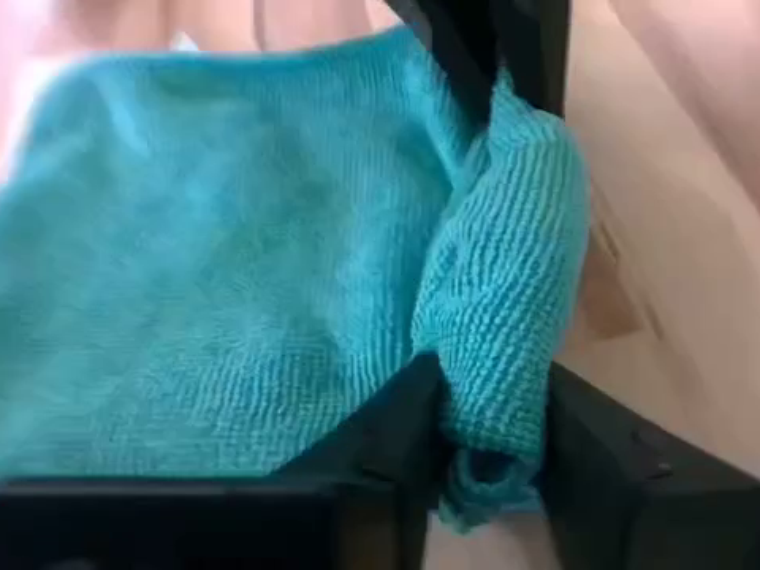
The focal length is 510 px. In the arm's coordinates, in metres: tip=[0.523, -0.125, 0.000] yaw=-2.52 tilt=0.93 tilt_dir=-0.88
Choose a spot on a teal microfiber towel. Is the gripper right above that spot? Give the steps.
Teal microfiber towel: at (260, 228)
Going straight down, the gripper lands at: (490, 379)
Error right in the image ≈ -0.059 m
Error up in the image ≈ 0.045 m
Image right, in the arm's axes = (cos(yaw), sin(yaw)) = (cos(-2.52), sin(-2.52)) = (-0.813, -0.582)
Image up, in the arm's axes = (-sin(yaw), cos(yaw)) = (0.582, -0.813)
Move = error right × image right + error up × image up = -0.059 × (-0.813, -0.582) + 0.045 × (0.582, -0.813) = (0.074, -0.002) m
Goal = tip + move = (0.523, -0.125) + (0.074, -0.002) = (0.597, -0.127) m
Length of the move = √(0.074² + (-0.002)²) = 0.074 m
Lined up (within 0.02 m)? 0.074 ≥ 0.02, so no
